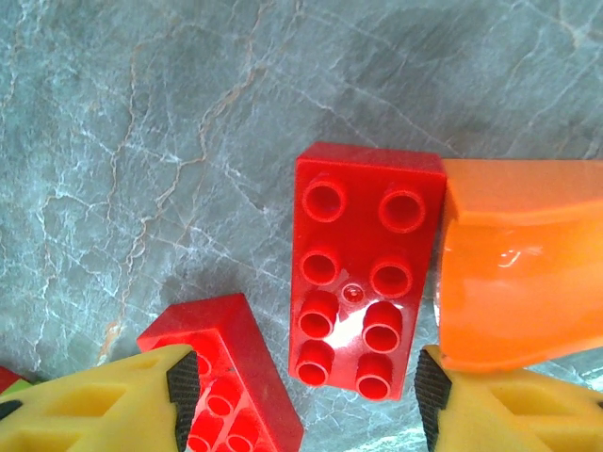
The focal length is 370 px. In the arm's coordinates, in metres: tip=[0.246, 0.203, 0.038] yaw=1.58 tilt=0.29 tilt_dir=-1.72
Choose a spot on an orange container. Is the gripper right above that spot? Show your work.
Orange container: at (520, 300)
Spot straight below the gripper: (311, 349)
Gap right in the picture ~ 0.043 m
Gap up in the picture ~ 0.028 m
Picture right, in the arm's axes = (cos(yaw), sin(yaw)) = (cos(1.58), sin(1.58)) = (-0.009, 1.000)
Picture up, in the arm's axes = (-sin(yaw), cos(yaw)) = (-1.000, -0.009)
Move = gap right * picture right + gap up * picture up = 0.043 * (-0.009, 1.000) + 0.028 * (-1.000, -0.009) = (-0.028, 0.043) m
New position = tip + move = (0.246, 0.203) + (-0.028, 0.043) = (0.218, 0.246) m
Length of the move = sqrt((-0.028)**2 + 0.043**2) = 0.051 m
Lined up (within 0.02 m)? 0.051 >= 0.02, so no
